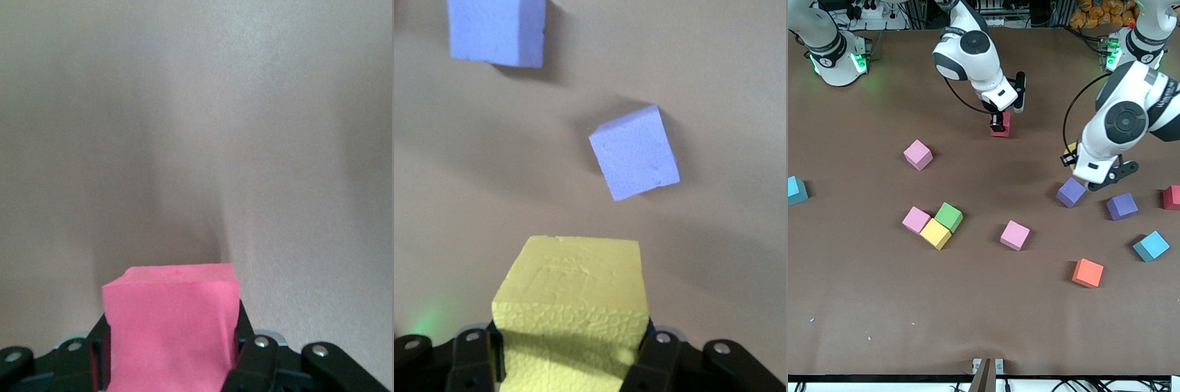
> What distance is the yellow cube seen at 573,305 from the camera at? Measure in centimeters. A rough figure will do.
roughly 11 cm
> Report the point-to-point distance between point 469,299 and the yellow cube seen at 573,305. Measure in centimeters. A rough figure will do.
roughly 38 cm
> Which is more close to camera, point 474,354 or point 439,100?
point 474,354
